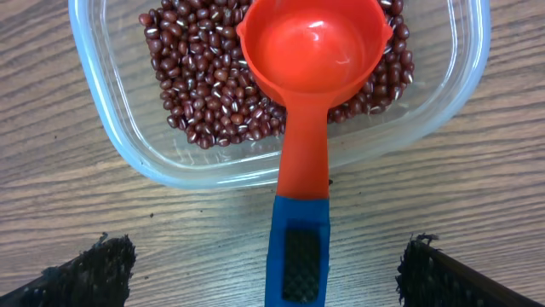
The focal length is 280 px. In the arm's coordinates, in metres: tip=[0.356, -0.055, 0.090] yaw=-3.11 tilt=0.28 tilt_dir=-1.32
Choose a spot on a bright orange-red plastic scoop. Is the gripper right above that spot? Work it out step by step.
Bright orange-red plastic scoop: at (312, 41)
Where the gripper would land: (271, 242)
Gap right in the image ≈ 0.018 m
Gap up in the image ≈ 0.083 m
Image right, in the arm's axes = (cos(yaw), sin(yaw)) = (cos(-3.11), sin(-3.11)) = (-1.000, -0.032)
Image up, in the arm's axes = (-sin(yaw), cos(yaw)) = (0.032, -1.000)
Move = gap right × image right + gap up × image up = 0.018 × (-1.000, -0.032) + 0.083 × (0.032, -1.000) = (-0.015, -0.084) m
New position = tip + move = (0.356, -0.055) + (-0.015, -0.084) = (0.341, -0.139) m
Distance to move = √((-0.015)² + (-0.084)²) = 0.085 m
Lined up (within 0.02 m)? 0.085 ≥ 0.02, so no
